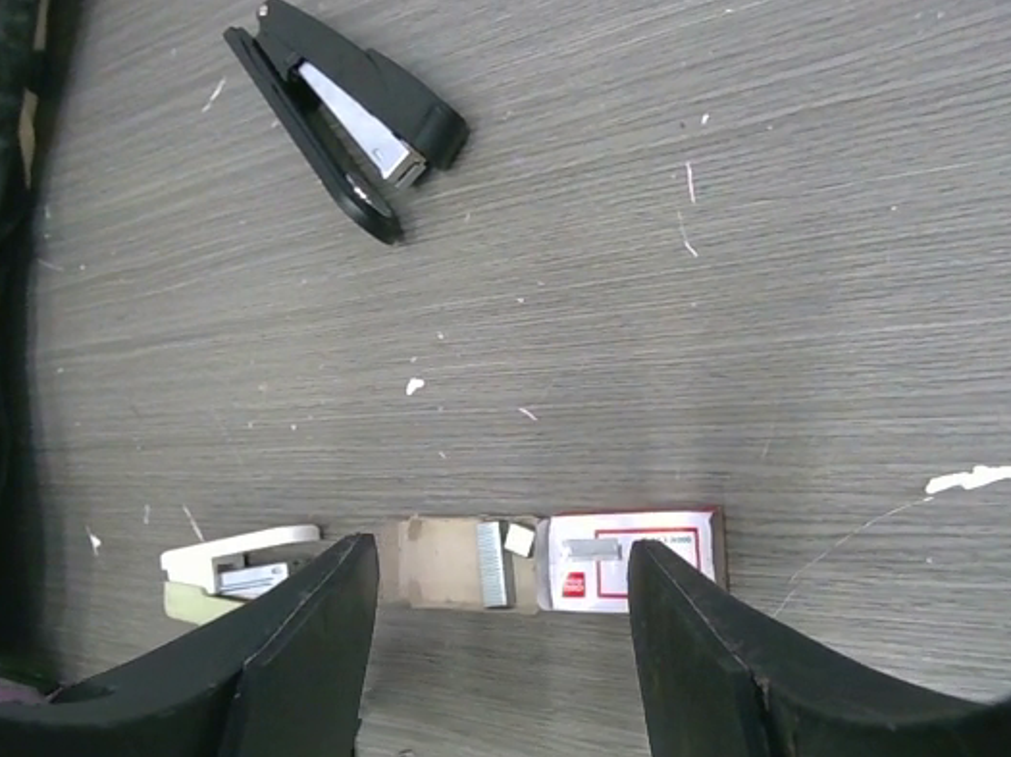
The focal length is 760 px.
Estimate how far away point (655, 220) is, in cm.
30.3
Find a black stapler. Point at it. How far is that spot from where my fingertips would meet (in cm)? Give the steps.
Where the fingertips would meet: pixel (500, 556), depth ≈ 14.9 cm
Black stapler: pixel (305, 70), depth ≈ 37.4 cm
Forward = object depth - fingertip depth = 37.4 - 14.9 = 22.5 cm
Right of the fingertips ≈ -10.1 cm
Down from the fingertips ≈ -21.5 cm
Straight-line distance = √(forward² + right² + down²) = √(22.5² + (-10.1)² + (-21.5)²) = 32.7 cm
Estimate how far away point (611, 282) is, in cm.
31.2
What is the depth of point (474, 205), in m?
0.348
